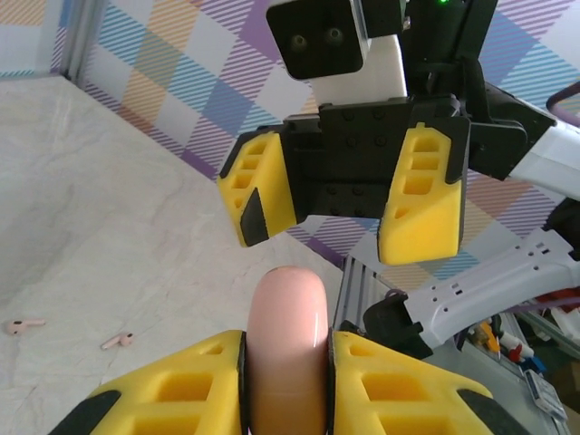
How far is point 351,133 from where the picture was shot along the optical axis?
19.6 cm

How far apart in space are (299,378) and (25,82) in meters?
0.791

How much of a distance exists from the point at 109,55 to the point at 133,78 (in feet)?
0.224

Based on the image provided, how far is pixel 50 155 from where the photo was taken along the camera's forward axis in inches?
21.39

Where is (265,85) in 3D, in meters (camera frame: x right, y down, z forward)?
(-0.039, -0.264, 0.704)

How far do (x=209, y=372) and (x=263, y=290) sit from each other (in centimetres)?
2.4

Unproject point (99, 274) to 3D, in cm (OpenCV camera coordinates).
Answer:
(-23.0, 6.9, 43.9)

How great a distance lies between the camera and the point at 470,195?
27.21 inches

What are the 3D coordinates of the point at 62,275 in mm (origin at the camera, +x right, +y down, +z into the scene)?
(-260, 66, 412)

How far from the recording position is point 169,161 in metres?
0.701

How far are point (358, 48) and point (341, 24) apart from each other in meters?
0.014

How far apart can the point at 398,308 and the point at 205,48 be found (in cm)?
59.9

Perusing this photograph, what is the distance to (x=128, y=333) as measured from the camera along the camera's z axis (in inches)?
15.20

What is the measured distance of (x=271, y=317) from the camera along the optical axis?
8.2cm

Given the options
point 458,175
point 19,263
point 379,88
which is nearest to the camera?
point 458,175

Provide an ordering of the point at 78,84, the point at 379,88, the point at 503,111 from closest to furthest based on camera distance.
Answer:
the point at 379,88, the point at 503,111, the point at 78,84

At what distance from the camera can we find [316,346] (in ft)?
0.259

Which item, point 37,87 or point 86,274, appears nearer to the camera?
point 86,274

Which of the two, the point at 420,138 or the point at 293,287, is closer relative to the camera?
the point at 293,287

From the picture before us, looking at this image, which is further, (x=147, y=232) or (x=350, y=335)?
(x=147, y=232)

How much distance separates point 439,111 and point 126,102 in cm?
79.4

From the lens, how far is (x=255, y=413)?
0.252 feet

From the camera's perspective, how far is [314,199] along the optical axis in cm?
22.6
